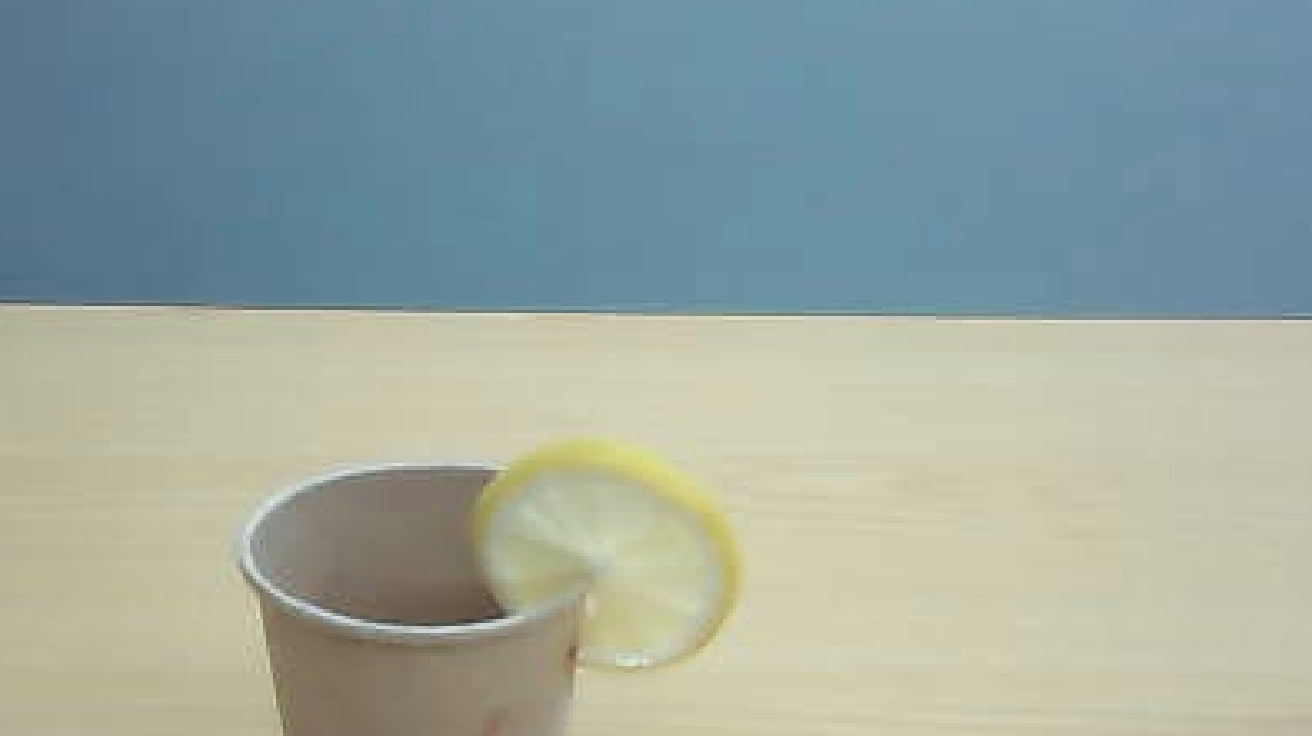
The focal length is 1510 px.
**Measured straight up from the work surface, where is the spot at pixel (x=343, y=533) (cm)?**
~8 centimetres

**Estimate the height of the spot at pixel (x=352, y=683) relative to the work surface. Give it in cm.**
~8 centimetres

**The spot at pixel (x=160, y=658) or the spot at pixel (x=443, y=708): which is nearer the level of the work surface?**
the spot at pixel (x=160, y=658)

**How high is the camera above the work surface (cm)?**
~24 centimetres

